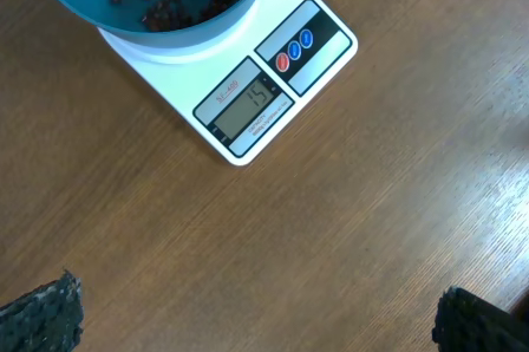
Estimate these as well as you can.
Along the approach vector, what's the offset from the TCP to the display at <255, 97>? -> 242 mm.
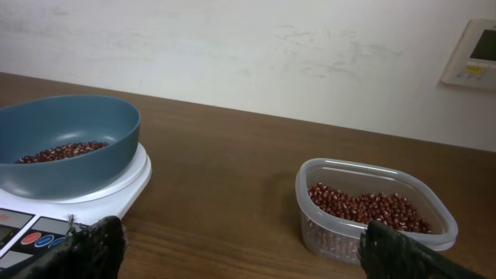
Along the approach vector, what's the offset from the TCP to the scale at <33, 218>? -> 133 mm.
